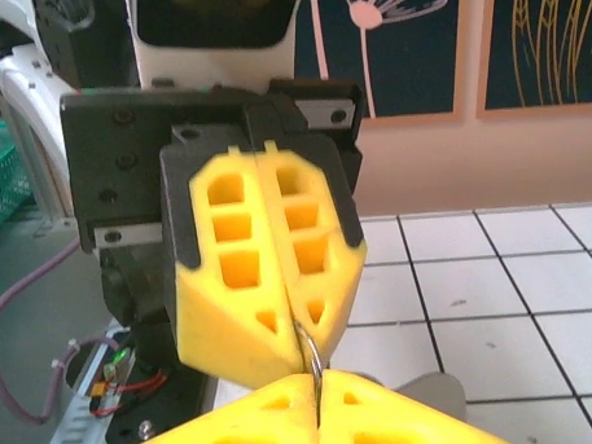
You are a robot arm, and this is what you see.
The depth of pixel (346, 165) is 19 cm.
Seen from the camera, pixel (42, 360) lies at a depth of 50 cm.
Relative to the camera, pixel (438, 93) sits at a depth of 67 cm.
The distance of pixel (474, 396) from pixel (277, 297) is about 36 cm.
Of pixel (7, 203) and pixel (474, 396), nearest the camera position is pixel (474, 396).
